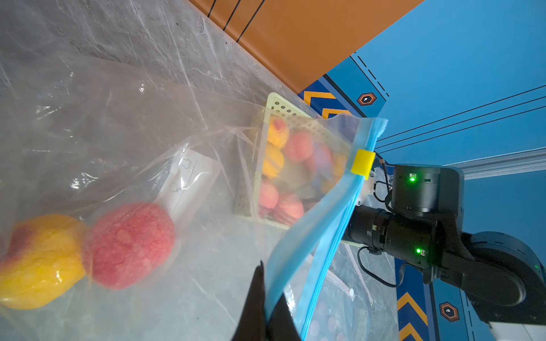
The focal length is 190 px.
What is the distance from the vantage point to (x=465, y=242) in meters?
0.22

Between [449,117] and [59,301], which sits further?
[449,117]

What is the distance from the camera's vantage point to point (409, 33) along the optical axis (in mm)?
366

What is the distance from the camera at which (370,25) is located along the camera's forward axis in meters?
0.36

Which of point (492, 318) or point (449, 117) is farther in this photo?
point (449, 117)

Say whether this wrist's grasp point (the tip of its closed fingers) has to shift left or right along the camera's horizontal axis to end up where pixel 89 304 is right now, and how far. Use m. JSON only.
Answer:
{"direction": "left", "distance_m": 0.194}

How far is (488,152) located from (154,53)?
915mm

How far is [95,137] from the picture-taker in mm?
241

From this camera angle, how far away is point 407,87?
0.46 metres

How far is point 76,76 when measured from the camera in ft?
0.79

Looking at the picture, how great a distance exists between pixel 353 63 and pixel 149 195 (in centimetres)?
47.7

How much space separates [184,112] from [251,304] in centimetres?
30.9

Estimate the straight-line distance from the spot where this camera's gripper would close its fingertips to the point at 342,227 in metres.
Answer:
0.05

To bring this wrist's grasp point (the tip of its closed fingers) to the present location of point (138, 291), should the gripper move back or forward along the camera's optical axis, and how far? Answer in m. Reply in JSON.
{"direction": "forward", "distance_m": 0.141}

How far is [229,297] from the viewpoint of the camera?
0.983 ft

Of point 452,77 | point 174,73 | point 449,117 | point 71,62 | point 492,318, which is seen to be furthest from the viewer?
point 449,117

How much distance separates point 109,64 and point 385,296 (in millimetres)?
818

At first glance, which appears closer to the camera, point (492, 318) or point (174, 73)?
point (492, 318)

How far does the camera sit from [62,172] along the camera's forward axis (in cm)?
21.7

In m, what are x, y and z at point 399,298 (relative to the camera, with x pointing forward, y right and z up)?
(0.672, 0.466, -0.434)

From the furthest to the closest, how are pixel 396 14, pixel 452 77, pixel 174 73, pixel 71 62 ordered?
pixel 452 77
pixel 396 14
pixel 174 73
pixel 71 62

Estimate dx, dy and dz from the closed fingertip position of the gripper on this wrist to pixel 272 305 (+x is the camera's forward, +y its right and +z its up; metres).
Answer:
(-0.026, 0.002, 0.004)

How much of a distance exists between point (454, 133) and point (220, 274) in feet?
2.33

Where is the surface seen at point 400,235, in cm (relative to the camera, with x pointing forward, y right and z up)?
(25.2, 17.5, -8.4)

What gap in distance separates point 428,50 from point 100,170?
0.59m

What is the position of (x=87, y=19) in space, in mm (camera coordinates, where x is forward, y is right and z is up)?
(261, -246, 189)

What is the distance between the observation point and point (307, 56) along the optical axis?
44.4 cm
